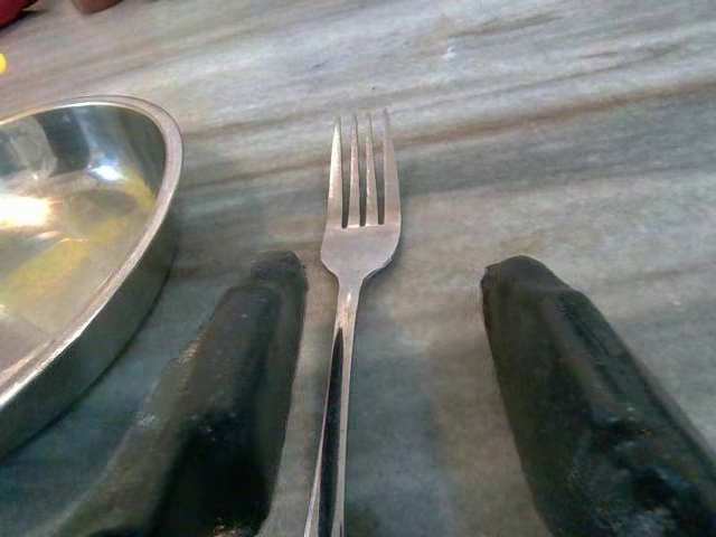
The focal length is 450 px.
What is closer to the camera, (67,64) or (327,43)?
(327,43)

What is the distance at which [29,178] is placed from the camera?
16.9 centimetres

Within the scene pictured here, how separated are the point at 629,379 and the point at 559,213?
6.7 centimetres

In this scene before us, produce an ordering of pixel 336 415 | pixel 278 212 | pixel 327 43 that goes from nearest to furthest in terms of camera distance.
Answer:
pixel 336 415
pixel 278 212
pixel 327 43

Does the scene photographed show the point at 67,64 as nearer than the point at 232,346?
No

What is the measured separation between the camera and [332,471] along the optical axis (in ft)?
0.29

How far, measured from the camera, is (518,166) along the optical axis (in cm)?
13.6

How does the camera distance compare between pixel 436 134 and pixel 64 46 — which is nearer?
pixel 436 134

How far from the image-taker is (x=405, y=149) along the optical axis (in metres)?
0.15

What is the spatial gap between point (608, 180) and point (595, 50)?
7.4 cm

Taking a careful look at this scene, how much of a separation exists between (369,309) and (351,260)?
0.02 m

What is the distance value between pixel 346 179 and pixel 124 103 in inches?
3.11

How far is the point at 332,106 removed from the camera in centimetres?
18.5

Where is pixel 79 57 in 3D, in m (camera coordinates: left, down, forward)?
(0.192, -0.140, 0.316)

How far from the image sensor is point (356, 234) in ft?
0.42

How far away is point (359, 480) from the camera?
8.6 centimetres

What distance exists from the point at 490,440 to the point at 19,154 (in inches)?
7.32

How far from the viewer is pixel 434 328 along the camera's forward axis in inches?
4.10

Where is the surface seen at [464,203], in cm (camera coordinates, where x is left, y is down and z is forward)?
(-3.1, -1.6, 13.0)

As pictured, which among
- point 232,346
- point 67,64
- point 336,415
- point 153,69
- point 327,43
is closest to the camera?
point 232,346

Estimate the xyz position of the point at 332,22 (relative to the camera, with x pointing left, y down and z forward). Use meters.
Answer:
(0.013, -0.129, 0.248)

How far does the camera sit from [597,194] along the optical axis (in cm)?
12.1
